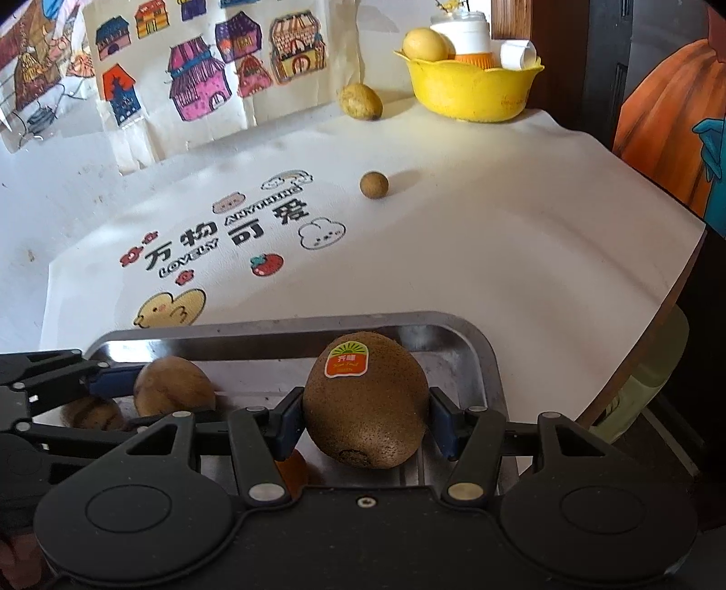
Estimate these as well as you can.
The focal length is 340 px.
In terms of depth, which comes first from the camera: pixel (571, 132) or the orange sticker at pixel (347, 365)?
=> the orange sticker at pixel (347, 365)
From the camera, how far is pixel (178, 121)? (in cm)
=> 34.1 centimetres
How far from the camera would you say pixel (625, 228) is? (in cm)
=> 26.1 centimetres
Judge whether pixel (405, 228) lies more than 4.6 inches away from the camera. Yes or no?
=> yes
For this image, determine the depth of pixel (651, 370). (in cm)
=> 42.5 centimetres
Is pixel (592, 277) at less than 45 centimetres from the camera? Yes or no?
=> yes
